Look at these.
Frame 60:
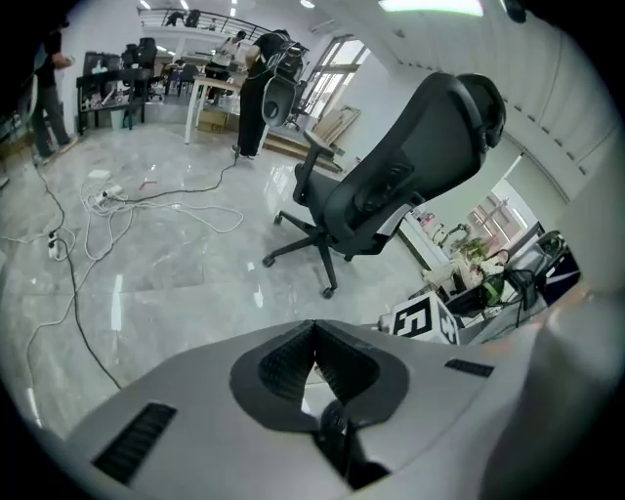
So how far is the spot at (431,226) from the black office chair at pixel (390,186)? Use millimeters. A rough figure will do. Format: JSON {"answer_mm": 2304}
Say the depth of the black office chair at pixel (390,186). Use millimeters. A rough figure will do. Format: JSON {"answer_mm": 491}
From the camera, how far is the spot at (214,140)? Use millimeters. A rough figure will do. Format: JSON {"answer_mm": 1546}
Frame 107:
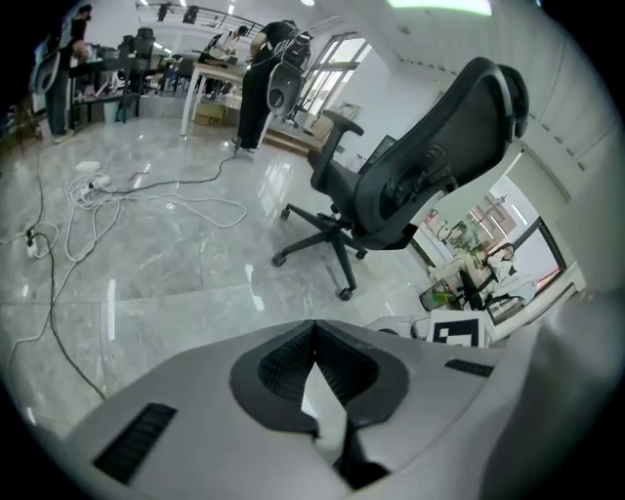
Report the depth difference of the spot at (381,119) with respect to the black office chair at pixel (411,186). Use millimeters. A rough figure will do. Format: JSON {"answer_mm": 1858}
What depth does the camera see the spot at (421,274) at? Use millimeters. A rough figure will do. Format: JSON {"answer_mm": 1701}
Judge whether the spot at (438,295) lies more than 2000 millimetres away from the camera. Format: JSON {"answer": false}
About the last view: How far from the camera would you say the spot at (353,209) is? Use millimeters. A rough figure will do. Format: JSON {"answer_mm": 483}
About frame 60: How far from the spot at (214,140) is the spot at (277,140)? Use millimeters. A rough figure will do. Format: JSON {"answer_mm": 1118}
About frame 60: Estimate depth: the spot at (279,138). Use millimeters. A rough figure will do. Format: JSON {"answer_mm": 2267}
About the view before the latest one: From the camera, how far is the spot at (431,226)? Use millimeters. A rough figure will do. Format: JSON {"answer_mm": 2063}
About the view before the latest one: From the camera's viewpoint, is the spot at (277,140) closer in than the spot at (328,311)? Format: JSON {"answer": false}
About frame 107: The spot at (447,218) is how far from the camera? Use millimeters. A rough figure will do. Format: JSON {"answer_mm": 1953}
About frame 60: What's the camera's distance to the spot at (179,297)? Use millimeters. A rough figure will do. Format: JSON {"answer_mm": 488}
